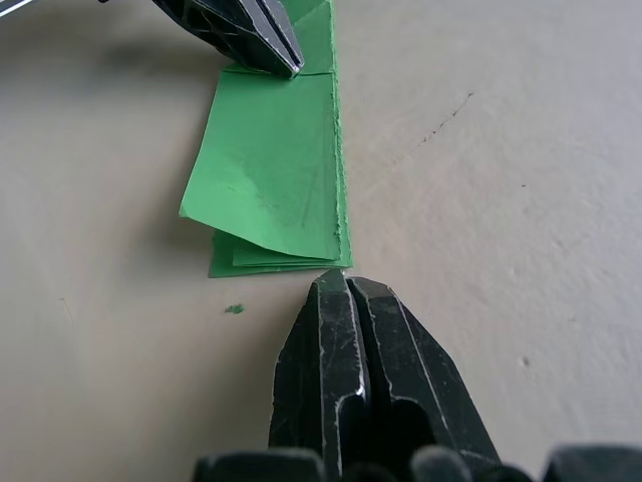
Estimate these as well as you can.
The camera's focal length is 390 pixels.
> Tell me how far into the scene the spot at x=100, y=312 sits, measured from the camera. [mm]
109 millimetres
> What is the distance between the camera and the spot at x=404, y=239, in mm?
115 millimetres
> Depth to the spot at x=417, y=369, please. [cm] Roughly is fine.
6 centimetres
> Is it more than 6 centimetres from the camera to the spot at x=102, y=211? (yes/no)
yes
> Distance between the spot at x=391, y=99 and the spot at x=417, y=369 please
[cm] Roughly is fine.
11 centimetres
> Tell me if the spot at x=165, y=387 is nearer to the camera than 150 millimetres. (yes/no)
yes
